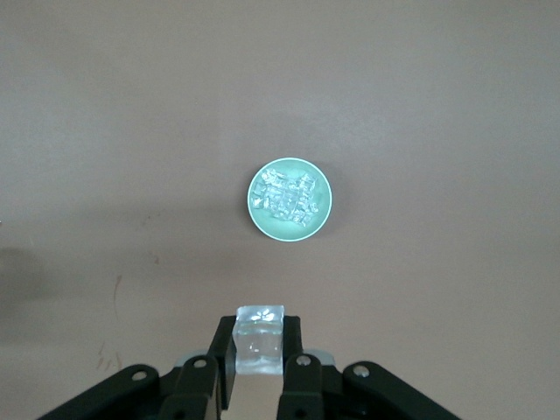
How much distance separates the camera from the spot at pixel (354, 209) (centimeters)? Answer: Around 59.9 cm
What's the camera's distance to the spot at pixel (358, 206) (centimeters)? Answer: Around 59.8 cm
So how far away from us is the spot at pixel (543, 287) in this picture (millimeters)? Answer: Around 627 mm
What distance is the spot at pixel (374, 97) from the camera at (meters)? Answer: Around 0.570 m
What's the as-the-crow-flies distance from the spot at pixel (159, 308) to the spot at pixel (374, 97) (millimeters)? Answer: Around 535 mm
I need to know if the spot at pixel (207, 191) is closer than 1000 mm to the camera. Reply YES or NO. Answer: YES
